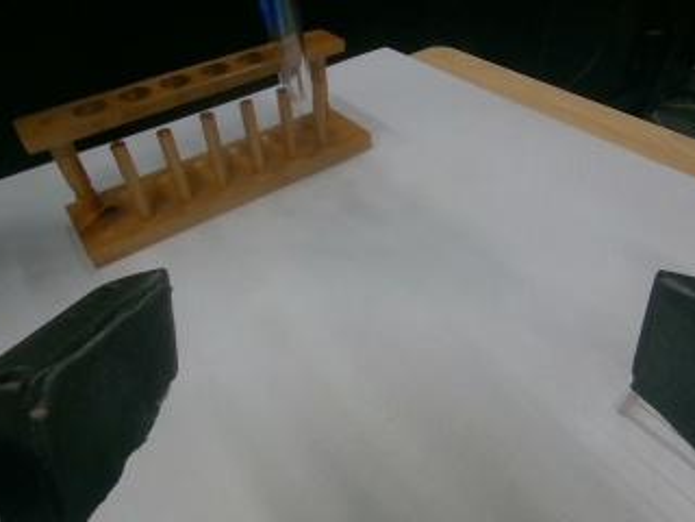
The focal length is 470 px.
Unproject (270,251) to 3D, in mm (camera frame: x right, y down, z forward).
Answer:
(-53, -7, 329)

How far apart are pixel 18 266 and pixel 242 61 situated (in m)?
0.218

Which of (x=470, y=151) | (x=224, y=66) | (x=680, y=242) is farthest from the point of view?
(x=470, y=151)

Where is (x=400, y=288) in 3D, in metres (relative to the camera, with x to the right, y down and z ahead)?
(0.034, 0.017, 0.298)

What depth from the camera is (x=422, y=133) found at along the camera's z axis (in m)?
0.431

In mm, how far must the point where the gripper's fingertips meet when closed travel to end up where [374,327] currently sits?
168

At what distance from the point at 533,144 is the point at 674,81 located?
1476 millimetres

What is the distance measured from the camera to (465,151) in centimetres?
40.6

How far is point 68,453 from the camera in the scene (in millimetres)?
61

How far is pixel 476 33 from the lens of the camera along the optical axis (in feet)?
4.779

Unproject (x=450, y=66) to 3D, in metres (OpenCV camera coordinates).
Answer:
(0.128, -0.241, 0.582)

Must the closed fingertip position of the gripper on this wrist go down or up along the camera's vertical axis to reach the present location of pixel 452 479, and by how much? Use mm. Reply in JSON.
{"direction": "down", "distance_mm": 93}

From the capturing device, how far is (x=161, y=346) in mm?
83

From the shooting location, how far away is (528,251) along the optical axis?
1.034ft

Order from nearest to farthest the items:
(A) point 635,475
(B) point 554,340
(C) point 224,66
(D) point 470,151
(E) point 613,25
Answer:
(A) point 635,475 → (B) point 554,340 → (C) point 224,66 → (D) point 470,151 → (E) point 613,25

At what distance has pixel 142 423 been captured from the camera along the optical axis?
0.078 m

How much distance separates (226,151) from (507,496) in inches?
12.68

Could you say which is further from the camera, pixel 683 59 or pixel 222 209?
pixel 683 59

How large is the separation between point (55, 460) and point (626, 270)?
0.321 m

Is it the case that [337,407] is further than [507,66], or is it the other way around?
[507,66]

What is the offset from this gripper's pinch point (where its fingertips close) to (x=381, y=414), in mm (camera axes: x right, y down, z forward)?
(6, 71, 125)

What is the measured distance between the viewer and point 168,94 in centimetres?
32.0

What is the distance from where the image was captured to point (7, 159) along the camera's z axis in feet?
1.728

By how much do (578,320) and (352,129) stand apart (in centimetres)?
24.3

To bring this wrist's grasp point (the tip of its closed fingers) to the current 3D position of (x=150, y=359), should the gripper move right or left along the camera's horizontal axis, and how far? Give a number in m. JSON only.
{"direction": "left", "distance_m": 0.044}

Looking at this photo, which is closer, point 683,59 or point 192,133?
point 192,133

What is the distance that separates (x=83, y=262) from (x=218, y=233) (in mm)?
94
